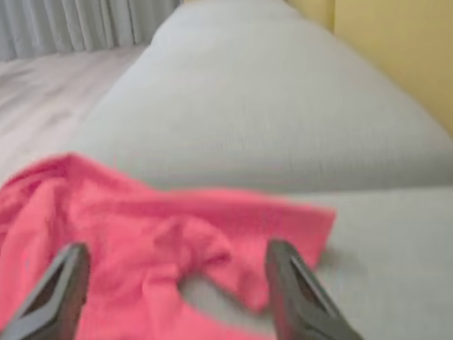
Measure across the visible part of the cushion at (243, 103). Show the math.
Real span ≈ 50.0 cm
Edge pixels: (103, 100), (422, 109)
Apparent span = √((422 - 103)² + (109 - 100)²) = 319 px
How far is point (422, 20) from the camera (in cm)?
67.5
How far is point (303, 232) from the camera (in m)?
0.27
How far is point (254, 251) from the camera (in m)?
0.27
